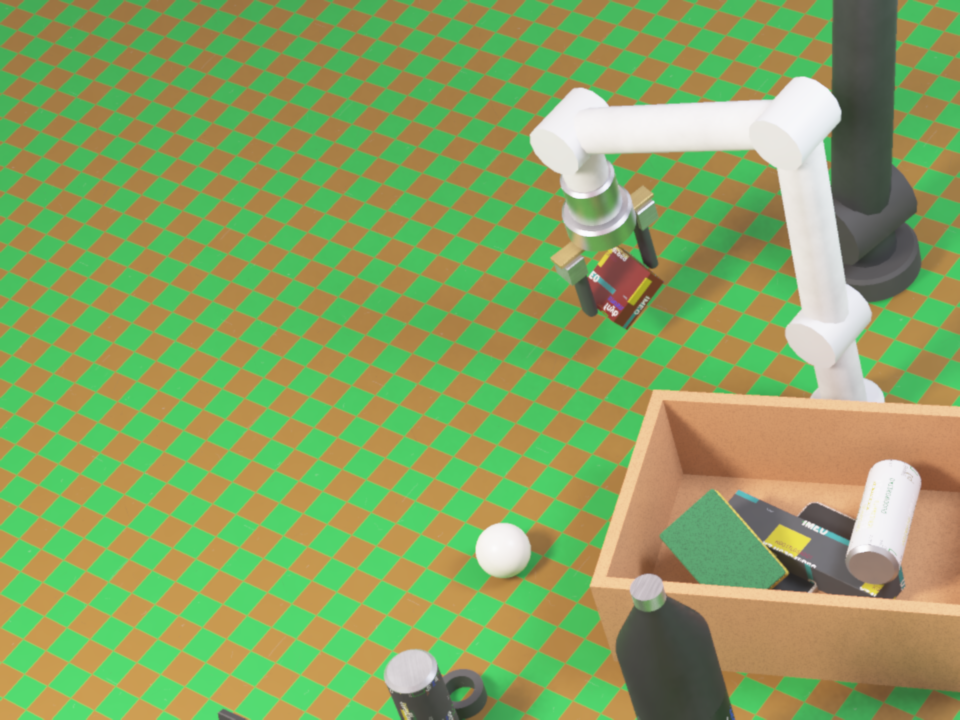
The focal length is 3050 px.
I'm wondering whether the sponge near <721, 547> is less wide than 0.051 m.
nope
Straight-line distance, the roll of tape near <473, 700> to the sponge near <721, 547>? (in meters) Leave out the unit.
0.29
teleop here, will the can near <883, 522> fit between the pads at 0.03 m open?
nope
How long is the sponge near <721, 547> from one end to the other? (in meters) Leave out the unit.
0.10
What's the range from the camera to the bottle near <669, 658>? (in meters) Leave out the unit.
2.73
